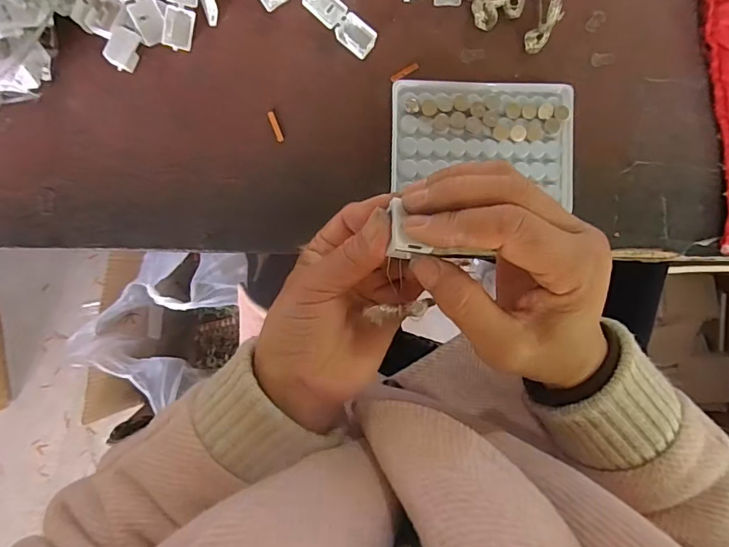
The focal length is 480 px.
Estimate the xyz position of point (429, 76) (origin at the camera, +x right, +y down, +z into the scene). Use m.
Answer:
(0.047, -0.143, 0.336)

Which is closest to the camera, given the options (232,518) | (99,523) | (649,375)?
(232,518)

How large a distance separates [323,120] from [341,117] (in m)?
0.013

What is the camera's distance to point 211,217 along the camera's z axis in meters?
0.345

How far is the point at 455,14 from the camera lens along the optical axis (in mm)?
333

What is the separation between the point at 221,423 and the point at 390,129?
0.707ft

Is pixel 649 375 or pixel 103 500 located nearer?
pixel 649 375

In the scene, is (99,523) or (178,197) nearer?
(99,523)

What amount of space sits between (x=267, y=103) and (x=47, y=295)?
0.951 m

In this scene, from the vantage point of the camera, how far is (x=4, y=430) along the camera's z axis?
108.0cm

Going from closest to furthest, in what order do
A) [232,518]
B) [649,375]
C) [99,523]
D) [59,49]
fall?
[232,518], [649,375], [99,523], [59,49]

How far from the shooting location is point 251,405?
25.7 cm

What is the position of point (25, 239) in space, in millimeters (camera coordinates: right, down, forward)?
(-234, -25, 342)

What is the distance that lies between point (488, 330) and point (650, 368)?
11.7cm

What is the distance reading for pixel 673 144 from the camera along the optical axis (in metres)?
0.338

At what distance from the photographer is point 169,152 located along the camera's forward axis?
343mm

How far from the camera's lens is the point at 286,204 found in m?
0.347

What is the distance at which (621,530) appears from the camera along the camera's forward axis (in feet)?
0.677

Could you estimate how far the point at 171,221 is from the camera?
0.344 metres

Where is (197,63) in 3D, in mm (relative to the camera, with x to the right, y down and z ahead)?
(-117, -149, 335)

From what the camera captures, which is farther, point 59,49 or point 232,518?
point 59,49

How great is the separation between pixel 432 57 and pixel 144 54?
0.202m

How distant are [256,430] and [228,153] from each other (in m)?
0.191
